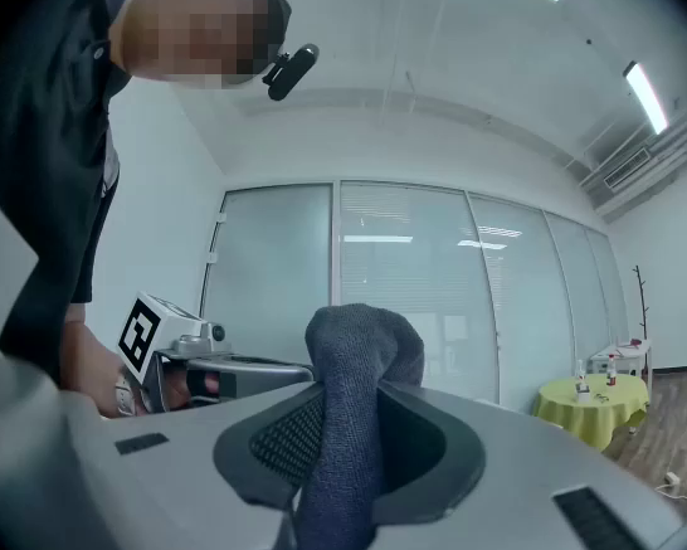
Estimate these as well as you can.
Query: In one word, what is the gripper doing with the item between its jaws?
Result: Gripping
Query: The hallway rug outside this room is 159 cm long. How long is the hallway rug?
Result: 159 cm
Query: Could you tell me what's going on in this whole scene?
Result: A gripper in the foreground holds a dark grey piece of fabric, while a person in dark clothing leans in from the left beside a device with a black and white marker cube. Behind them is a white room with a row of frosted glass panels. On the right, a round table with a yellow-green cloth has bottles on it, and a coat stand is further back.
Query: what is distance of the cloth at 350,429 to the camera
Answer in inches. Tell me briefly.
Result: Roughly 3.0 inches from the viewpoint.
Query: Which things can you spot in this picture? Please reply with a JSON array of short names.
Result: ["person", "gripper", "dark grey cloth", "black and white marker cube", "frosted glass panels", "round table", "yellow-green tablecloth", "bottles", "coat stand", "white table", "ceiling light"]
